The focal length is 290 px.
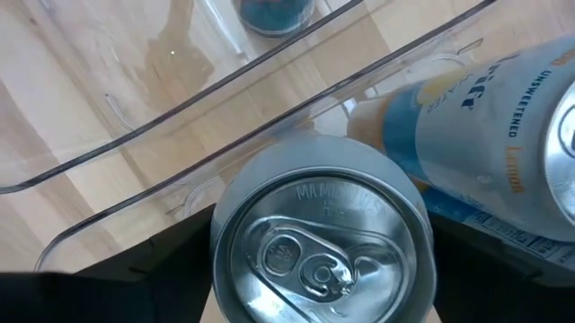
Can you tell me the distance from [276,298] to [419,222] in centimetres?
4.3

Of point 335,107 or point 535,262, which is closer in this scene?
point 535,262

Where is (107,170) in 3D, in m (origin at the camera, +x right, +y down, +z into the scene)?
(-0.129, 0.005, 0.204)

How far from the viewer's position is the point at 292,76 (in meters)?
0.195

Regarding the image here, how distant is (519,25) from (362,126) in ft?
0.397

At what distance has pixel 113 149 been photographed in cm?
20.2

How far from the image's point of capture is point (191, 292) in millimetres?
77

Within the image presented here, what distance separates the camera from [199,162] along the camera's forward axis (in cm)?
20.3

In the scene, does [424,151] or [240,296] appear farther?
[424,151]

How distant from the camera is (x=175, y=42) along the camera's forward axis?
19.2 centimetres

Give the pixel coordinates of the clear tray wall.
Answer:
[269, 117]

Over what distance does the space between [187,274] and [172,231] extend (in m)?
0.013

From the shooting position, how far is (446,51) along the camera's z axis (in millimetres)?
191

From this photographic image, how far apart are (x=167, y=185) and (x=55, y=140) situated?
8.4 centimetres

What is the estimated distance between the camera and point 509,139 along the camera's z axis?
86mm

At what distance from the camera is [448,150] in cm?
11.3

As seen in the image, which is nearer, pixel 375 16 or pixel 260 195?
pixel 260 195

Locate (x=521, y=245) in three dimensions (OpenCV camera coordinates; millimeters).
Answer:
(89, 31, 110)
